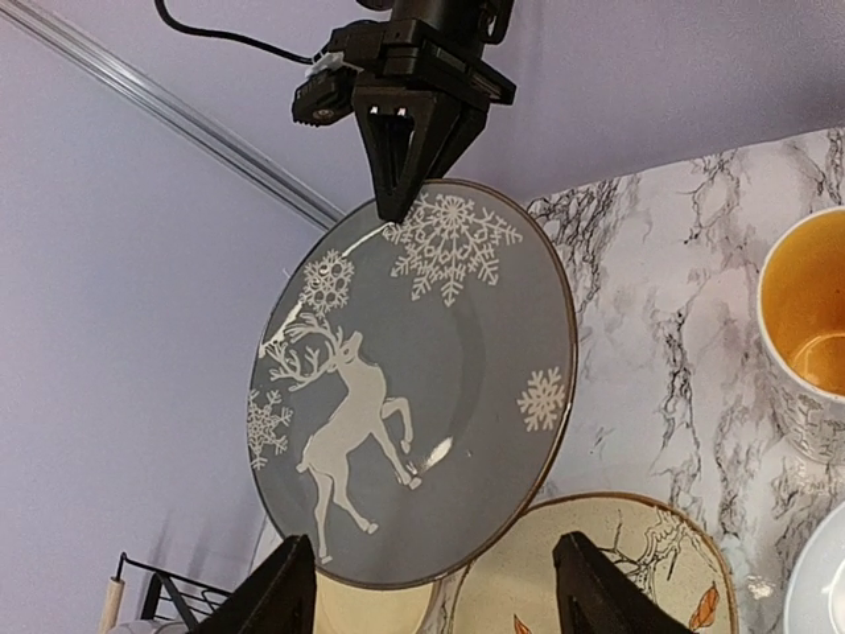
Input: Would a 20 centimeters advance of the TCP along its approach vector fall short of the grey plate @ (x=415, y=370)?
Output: No.
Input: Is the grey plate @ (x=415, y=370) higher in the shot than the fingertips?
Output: Yes.
